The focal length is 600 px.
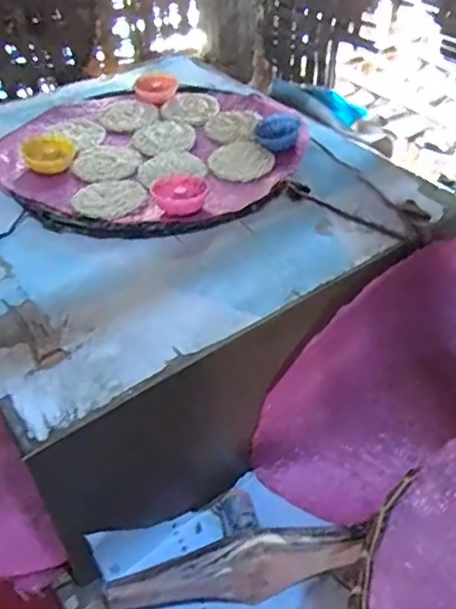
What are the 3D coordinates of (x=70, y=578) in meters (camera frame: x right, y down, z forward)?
(-0.156, 0.272, 0.605)

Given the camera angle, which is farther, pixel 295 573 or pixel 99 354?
pixel 295 573

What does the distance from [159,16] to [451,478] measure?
39.71 inches

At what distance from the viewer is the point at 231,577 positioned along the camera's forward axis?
1.813ft

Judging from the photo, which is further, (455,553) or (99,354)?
(99,354)

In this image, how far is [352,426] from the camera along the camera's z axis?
0.686 m

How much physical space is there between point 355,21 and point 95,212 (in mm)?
619

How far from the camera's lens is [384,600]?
15.13 inches

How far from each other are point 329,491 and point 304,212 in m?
0.313

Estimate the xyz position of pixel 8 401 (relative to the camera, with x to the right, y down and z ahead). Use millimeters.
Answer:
(-172, 76, 475)

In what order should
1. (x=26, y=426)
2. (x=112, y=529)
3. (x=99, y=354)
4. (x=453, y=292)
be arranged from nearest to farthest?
(x=26, y=426) < (x=99, y=354) < (x=112, y=529) < (x=453, y=292)

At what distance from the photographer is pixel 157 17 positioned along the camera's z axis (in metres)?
1.127

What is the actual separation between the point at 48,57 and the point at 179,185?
56.6cm

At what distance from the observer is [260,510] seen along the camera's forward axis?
667 mm

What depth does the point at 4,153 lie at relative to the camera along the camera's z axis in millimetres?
734

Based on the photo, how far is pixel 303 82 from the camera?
3.728 ft

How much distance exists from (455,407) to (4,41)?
0.912 meters

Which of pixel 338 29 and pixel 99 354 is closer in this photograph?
pixel 99 354

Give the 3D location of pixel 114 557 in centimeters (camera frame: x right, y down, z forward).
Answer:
(-11.0, 24.6, 59.1)

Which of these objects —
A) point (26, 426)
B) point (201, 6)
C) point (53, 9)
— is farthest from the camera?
point (201, 6)

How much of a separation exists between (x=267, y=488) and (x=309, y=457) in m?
0.059

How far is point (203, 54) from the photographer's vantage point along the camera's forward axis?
47.39 inches

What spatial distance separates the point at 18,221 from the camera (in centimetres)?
64.4
